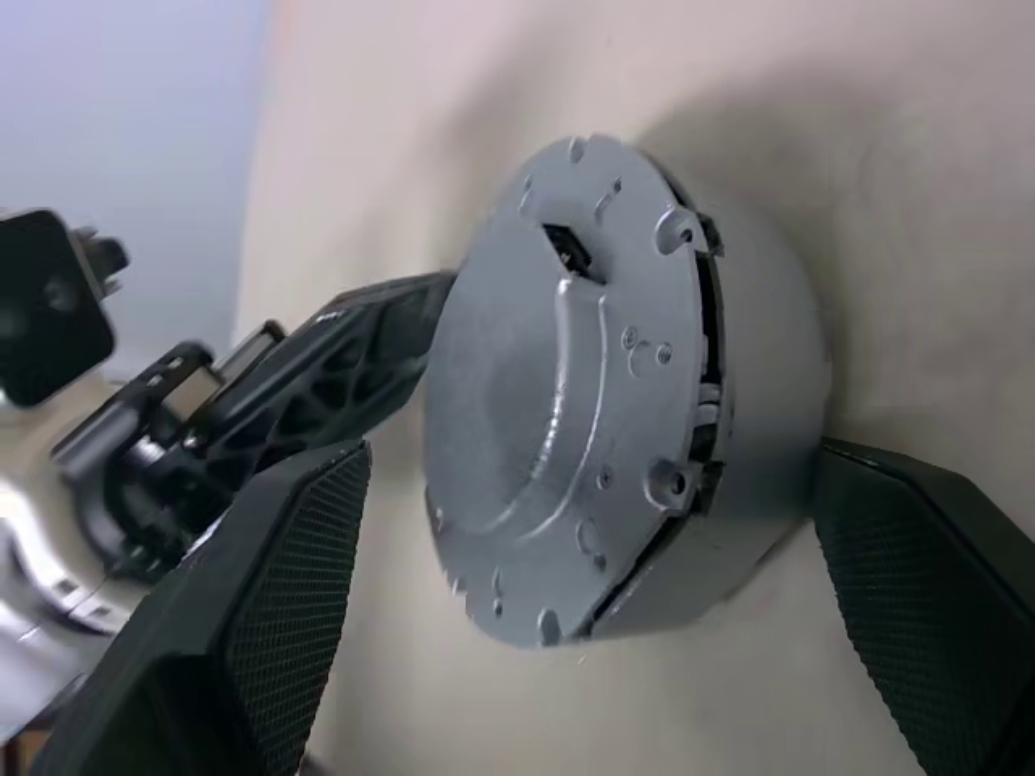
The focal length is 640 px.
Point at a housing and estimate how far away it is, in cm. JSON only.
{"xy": [760, 406], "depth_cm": 8.2}
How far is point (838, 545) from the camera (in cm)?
8.2
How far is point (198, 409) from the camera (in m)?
0.150
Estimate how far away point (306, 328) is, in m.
0.142
